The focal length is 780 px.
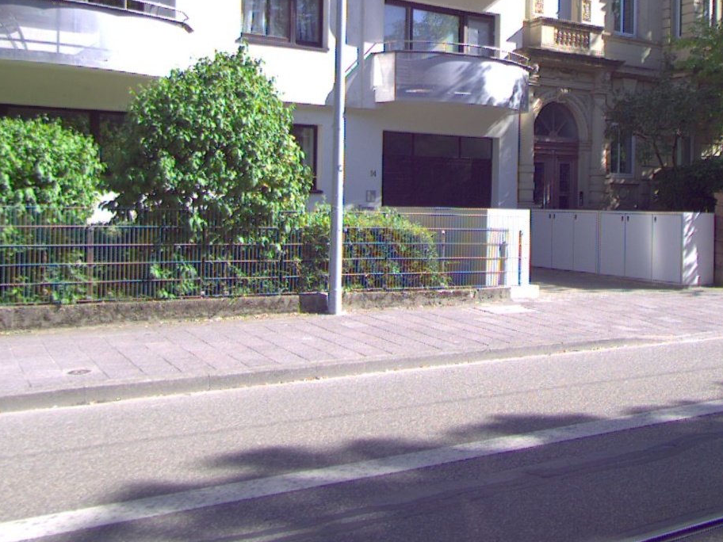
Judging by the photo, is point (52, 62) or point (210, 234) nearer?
point (210, 234)

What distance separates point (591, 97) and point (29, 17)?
1366cm

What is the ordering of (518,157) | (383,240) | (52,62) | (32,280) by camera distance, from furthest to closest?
1. (518,157)
2. (52,62)
3. (383,240)
4. (32,280)

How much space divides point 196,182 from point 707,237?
9580 millimetres

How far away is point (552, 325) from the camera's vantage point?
9.21m

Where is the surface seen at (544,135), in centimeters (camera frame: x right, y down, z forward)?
(471, -336, 1977)

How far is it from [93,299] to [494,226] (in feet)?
19.2

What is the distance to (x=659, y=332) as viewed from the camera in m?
9.43

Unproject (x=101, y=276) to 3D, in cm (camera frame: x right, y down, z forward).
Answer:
(-316, 5, 966)

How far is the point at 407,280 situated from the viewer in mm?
11143

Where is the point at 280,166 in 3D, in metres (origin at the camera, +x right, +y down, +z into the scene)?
(-1.04, -1.30, 10.00)

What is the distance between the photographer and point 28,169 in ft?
37.2

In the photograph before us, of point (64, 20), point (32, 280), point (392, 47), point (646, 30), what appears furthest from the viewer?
point (646, 30)

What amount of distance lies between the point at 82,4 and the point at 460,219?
704 centimetres

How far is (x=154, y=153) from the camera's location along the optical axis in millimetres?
8860

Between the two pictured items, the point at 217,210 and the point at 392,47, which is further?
the point at 392,47

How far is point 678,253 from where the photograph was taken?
13770mm

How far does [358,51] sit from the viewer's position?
53.6ft

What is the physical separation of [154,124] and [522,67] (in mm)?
11037

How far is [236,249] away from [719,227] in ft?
29.7

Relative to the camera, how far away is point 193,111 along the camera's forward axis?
9.08 metres

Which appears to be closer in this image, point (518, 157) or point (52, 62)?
point (52, 62)

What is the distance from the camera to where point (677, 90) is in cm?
1680
